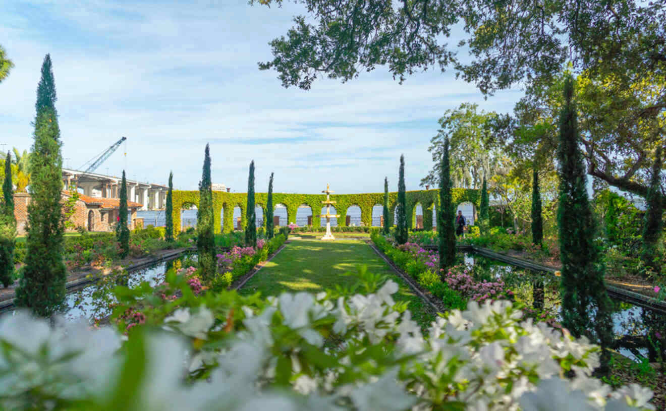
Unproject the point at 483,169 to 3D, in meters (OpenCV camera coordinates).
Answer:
(11.12, -2.69, 24.11)

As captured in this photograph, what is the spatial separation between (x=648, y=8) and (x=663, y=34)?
0.81 m

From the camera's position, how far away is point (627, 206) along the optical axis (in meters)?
9.78

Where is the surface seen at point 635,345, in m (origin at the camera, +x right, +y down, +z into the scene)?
(3.91, 1.81, 4.21)

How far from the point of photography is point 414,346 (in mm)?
659

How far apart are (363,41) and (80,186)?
55.1 meters

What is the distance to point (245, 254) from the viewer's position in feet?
32.4

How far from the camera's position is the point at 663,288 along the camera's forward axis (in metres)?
5.86

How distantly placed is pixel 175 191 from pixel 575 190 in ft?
74.6

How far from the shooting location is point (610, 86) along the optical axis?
8734mm

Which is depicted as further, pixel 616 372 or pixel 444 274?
pixel 444 274

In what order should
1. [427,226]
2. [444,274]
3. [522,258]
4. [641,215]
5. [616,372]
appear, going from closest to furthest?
[616,372] → [444,274] → [641,215] → [522,258] → [427,226]

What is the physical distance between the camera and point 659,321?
511 centimetres

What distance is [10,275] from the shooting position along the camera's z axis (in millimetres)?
7574

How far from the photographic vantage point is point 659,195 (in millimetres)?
8258

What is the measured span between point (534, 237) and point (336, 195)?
15922 mm

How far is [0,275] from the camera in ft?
24.7

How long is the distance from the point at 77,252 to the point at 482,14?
42.2 ft

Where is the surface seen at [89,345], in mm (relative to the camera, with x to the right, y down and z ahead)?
(-373, 214, 498)

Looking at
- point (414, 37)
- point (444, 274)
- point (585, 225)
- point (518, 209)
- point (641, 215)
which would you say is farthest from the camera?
point (518, 209)

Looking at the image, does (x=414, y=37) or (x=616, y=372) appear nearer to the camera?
(x=616, y=372)

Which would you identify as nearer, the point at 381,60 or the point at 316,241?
the point at 381,60

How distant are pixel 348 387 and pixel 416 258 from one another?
33.1 ft
